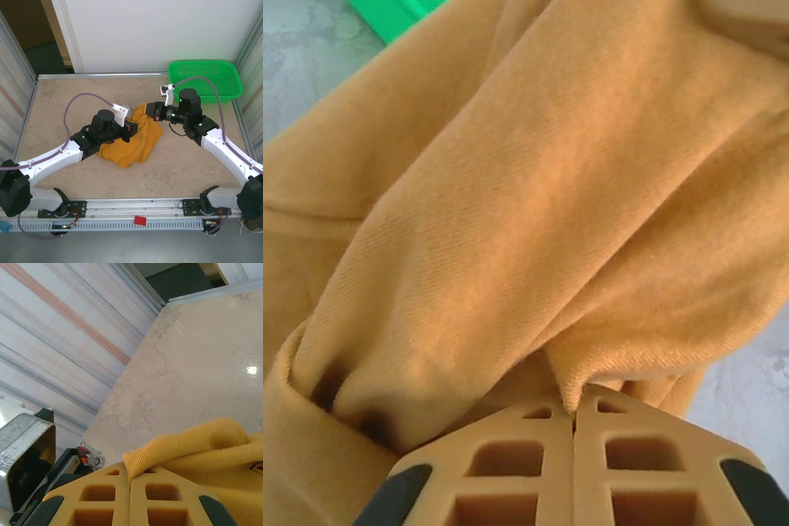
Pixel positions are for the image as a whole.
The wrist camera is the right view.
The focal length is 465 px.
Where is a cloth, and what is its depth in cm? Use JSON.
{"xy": [585, 253], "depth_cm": 7.1}
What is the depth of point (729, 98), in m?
0.062
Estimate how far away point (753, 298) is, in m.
0.074
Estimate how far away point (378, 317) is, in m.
0.082
